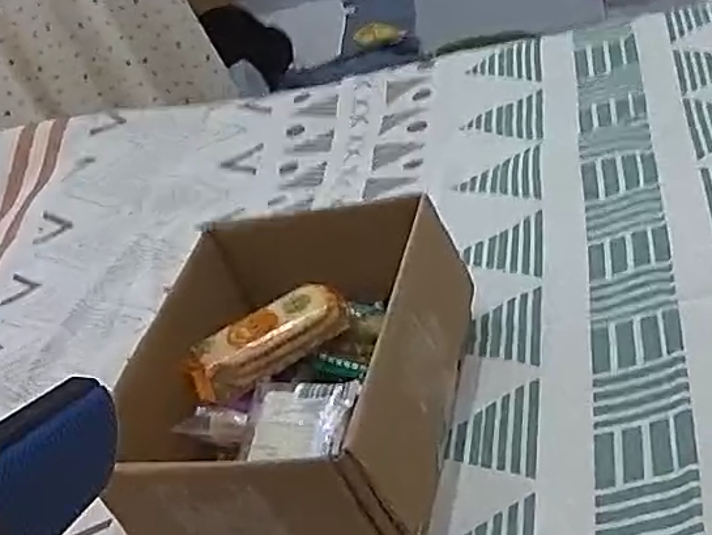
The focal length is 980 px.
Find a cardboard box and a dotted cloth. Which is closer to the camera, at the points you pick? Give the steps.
Cardboard box: pixel (350, 514), depth ~ 41.5 cm
Dotted cloth: pixel (39, 7), depth ~ 108.1 cm
Comparison: 41.5 < 108.1
Closer: cardboard box
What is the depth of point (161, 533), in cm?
45.8
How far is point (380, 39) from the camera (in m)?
1.992
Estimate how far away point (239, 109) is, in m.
0.931
